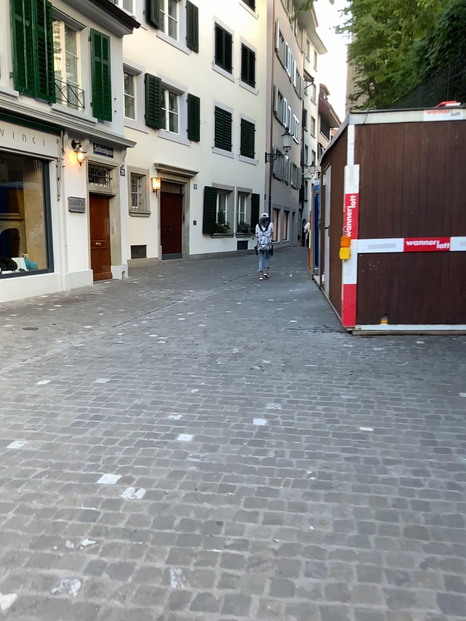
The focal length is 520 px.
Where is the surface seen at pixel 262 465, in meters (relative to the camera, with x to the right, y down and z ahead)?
(0.16, 0.86, 2.73)

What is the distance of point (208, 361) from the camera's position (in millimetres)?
4824

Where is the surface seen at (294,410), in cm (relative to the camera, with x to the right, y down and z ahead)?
(42, 73, 353)

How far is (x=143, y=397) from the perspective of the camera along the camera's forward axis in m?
3.86

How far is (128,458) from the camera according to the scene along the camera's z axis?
2.85 meters

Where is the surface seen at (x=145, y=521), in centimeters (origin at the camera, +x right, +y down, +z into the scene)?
(-37, 94, 223)

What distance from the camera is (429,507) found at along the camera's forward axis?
2295 mm

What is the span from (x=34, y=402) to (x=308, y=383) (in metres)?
2.08

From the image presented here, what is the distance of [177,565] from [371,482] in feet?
3.50

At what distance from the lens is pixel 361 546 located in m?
2.03

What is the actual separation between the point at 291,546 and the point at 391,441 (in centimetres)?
117

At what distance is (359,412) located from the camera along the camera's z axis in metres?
3.44

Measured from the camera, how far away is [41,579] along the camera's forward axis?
186cm

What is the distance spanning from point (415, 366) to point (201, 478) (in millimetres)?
2590

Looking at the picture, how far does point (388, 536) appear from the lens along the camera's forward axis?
2090mm

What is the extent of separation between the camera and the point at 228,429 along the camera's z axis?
323 cm

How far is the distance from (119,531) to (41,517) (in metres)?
0.39
